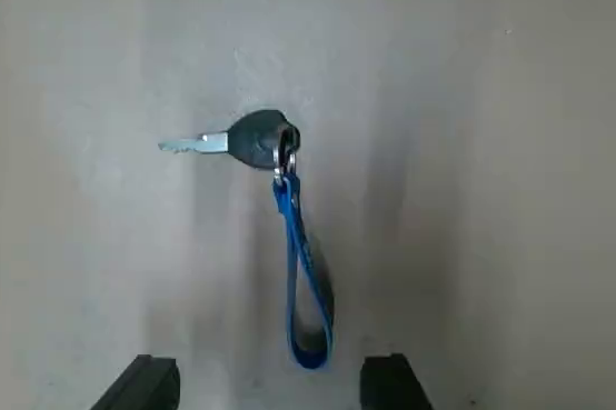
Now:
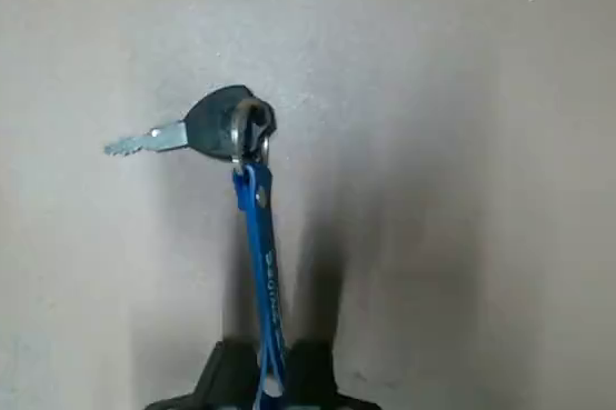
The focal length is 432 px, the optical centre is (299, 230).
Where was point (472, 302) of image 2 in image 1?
[452, 285]
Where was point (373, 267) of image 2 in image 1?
[370, 253]
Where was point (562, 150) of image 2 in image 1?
[529, 159]
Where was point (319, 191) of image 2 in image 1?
[326, 188]
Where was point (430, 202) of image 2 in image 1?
[419, 200]
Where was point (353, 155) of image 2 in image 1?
[355, 158]
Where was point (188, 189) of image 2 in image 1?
[217, 184]
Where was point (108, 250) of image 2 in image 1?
[148, 234]
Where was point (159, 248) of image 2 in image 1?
[191, 233]
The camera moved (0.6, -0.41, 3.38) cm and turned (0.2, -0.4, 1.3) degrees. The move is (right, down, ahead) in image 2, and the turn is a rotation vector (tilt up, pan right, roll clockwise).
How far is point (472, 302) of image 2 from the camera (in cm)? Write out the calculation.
In image 1: (452, 285)
Lens distortion: small
With the camera's turn undone = (452, 285) rotated by (-0.2, 0.4, -1.3) degrees = (457, 283)
Disparity in y = 283 - 302 = -19 px
Pixels from centre = 283 - 230 = 53 px
Depth = (focal length * move down - pixels from centre * move ahead) / disparity = (432 * (-0.41) - 53 * 3.38) / (-19) = (-177.12 - 179.14) / (-19) = -356.26 / (-19) = 18.8 cm
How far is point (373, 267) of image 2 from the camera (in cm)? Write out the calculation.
In image 1: (370, 253)
Lens distortion: small
With the camera's turn undone = (370, 253) rotated by (-0.2, 0.4, -1.3) degrees = (374, 253)
Disparity in y = 253 - 267 = -14 px
Pixels from centre = 253 - 230 = 23 px
Depth = (focal length * move down - pixels from centre * move ahead) / disparity = (432 * (-0.41) - 23 * 3.38) / (-14) = (-177.12 - 77.74) / (-14) = -254.86 / (-14) = 18.2 cm
